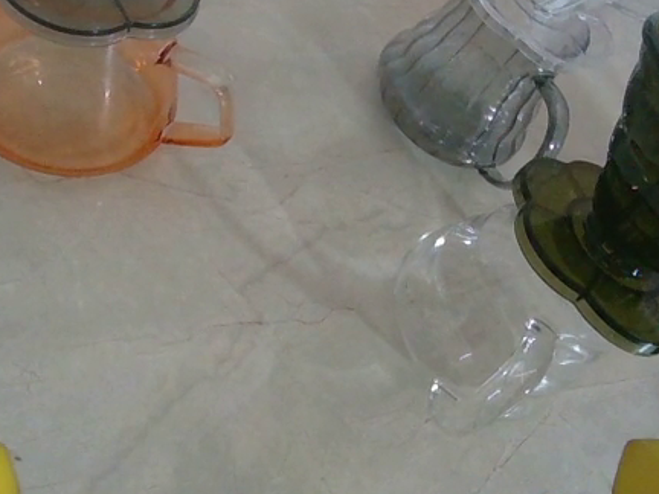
From the middle of the image, which direction, right or left, should a sideways sweep go so that it reaches the border having never met the gray server at x=449, y=78? Answer in JSON.
Answer:
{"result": "left"}
If the image were flipped only top to bottom, which side of the orange server at x=60, y=93 would the gray server at x=449, y=78 be on, right or left? Answer in JSON.
Answer:
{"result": "right"}
